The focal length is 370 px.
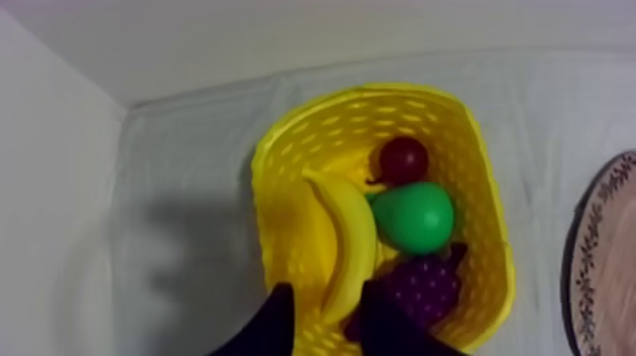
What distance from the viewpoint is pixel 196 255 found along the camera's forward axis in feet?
1.341

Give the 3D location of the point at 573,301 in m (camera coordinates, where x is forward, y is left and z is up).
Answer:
(0.310, -0.277, -0.130)

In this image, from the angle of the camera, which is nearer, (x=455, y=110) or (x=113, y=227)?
(x=455, y=110)

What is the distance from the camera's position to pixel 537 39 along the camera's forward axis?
0.378m

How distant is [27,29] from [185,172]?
271 millimetres

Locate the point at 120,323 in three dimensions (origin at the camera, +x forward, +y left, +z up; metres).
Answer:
(0.399, 0.255, -0.184)

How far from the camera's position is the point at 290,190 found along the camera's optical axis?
0.349m

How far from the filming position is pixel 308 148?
1.144 ft

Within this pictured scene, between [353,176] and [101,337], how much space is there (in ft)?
1.199

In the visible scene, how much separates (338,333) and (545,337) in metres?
0.231

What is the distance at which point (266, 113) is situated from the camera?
434mm

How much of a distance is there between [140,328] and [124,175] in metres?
0.204

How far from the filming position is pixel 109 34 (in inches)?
13.16

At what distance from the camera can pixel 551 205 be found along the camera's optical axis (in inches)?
13.77

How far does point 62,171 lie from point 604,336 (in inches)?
25.80

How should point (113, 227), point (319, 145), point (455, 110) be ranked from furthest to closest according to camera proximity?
point (113, 227) > point (319, 145) > point (455, 110)

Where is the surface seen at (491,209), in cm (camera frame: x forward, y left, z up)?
(26.6, -13.7, -2.2)

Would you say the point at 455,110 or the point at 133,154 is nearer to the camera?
the point at 455,110

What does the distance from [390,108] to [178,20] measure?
0.235 meters

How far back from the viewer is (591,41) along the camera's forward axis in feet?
1.203

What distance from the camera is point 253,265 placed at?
0.394 m

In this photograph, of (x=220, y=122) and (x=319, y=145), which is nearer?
(x=319, y=145)

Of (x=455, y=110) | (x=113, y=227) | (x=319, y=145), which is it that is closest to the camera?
(x=455, y=110)
